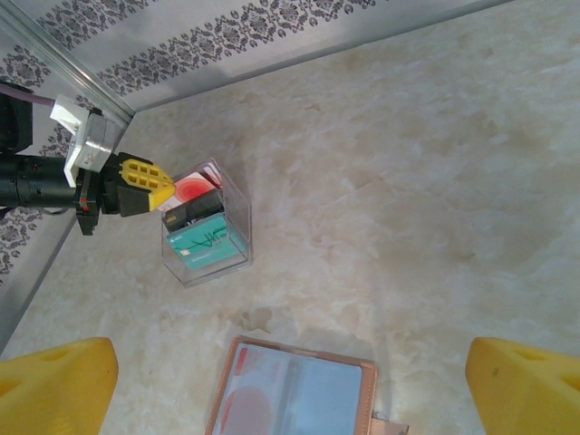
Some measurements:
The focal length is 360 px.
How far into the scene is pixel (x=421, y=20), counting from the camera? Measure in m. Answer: 0.508 metres or so.
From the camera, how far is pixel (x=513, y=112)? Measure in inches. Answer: Estimated at 14.1 inches.
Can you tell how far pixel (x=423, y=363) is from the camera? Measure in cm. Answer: Looks like 28.8 centimetres.
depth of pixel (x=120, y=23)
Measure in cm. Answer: Roughly 65.2 centimetres.
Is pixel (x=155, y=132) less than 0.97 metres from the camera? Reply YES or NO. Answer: YES
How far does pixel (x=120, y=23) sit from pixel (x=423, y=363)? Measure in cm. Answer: About 73.8 centimetres.
